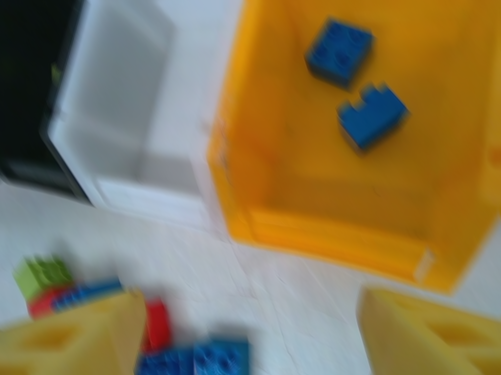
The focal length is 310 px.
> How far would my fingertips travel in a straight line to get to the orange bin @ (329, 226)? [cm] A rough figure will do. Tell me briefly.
That's about 8 centimeters.
